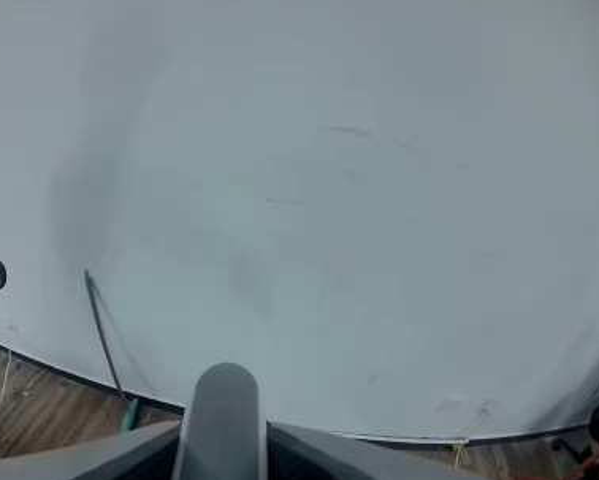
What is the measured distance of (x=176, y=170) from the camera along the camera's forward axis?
0.53 m

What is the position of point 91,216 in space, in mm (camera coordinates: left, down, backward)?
(595, -108, -547)

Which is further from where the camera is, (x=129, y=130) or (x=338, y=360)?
(x=338, y=360)

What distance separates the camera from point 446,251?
23.66 inches

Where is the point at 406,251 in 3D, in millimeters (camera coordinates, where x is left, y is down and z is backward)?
(-261, 19, -601)

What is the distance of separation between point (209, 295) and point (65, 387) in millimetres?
1158

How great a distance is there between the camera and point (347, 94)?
0.50 meters

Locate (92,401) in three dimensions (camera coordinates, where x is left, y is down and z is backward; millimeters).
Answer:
(1013, 782, -715)

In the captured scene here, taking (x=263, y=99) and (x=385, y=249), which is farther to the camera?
(x=385, y=249)

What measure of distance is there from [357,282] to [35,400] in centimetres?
166.1

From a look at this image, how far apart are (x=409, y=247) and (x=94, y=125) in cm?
85.4

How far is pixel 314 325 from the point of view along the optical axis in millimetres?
663

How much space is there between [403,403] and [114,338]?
1147mm

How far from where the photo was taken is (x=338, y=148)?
535mm

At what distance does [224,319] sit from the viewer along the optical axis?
2.152 feet

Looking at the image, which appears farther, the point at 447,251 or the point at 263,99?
the point at 447,251

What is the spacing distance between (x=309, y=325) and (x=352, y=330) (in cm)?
12.4

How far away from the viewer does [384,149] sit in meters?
0.54

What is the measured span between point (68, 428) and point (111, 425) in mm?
235

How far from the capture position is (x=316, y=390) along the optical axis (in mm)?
743

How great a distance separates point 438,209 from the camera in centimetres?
57.2
